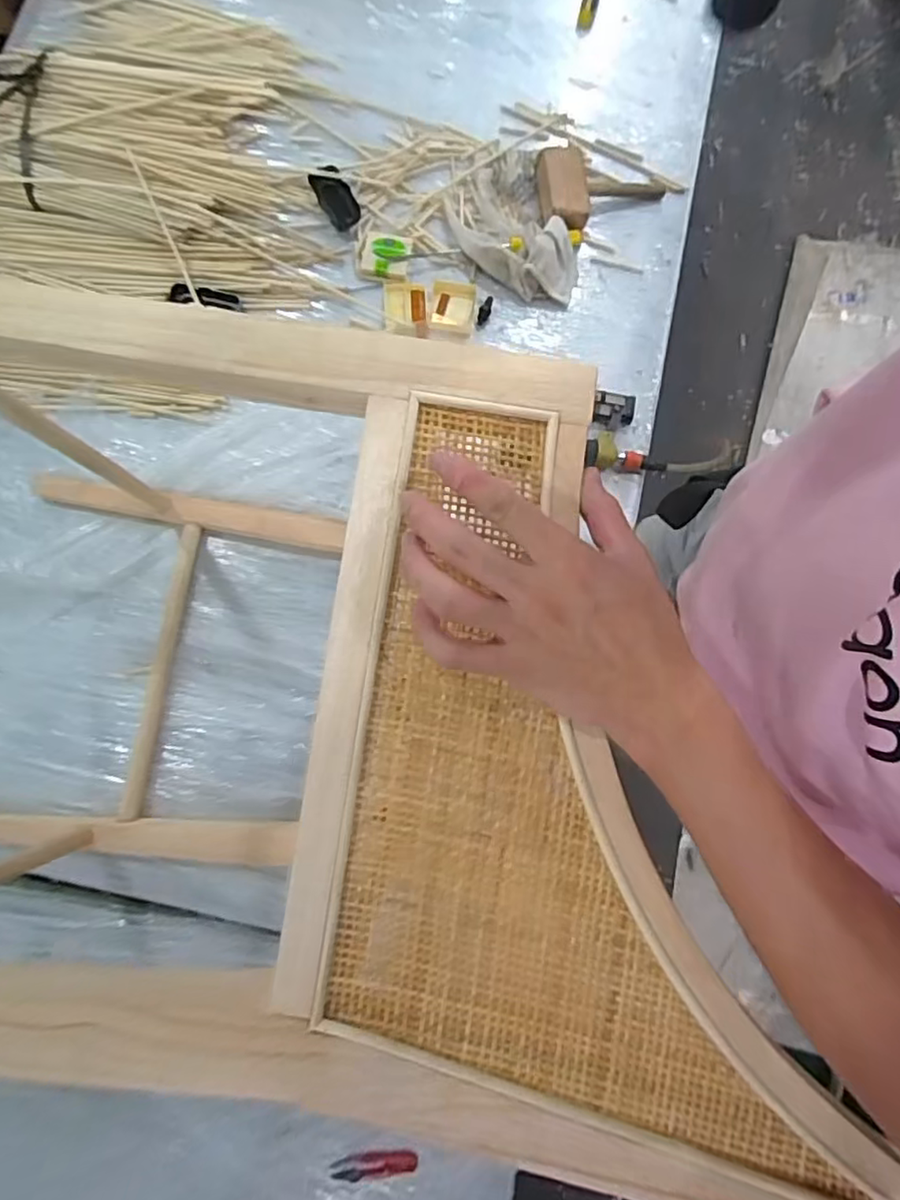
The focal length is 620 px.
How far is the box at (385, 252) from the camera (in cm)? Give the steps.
Opposite edges: (359, 255), (411, 255)
Actual size ≈ 8.4 cm
Size in pixels = 411 - 359 = 52 px
Distance = focal length · actual size / size in pixels = 620 · 8.4 / 52 = 100.2 cm
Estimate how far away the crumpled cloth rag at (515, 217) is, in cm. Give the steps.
Opposite edges: (492, 161), (565, 307)
Actual size ≈ 25.6 cm
Size in pixels = √((565 - 492)² + (307 - 161)²) = 163 px
Distance = focal length · actual size / size in pixels = 620 · 25.6 / 163 = 97.4 cm
